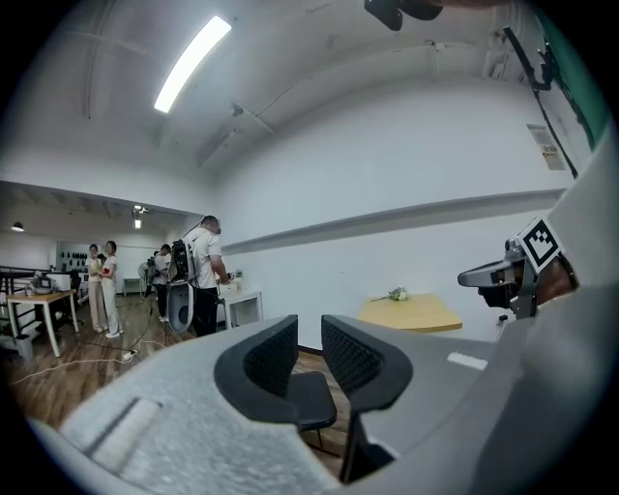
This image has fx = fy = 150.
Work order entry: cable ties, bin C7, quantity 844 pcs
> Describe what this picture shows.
A fisheye view past a gripper's dark jaws shows a white-walled room with a wooden floor, a yellowish table with a flower on it, and several people standing on the left, some wearing backpack-like gear.
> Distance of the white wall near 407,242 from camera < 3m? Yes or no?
yes
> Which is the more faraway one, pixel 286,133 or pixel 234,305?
pixel 234,305
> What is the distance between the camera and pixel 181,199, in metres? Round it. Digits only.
2.1
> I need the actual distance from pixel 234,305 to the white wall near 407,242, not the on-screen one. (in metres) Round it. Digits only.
2.7
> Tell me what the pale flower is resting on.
The pale flower is resting on a yellowish table.
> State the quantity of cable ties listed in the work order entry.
844 pcs
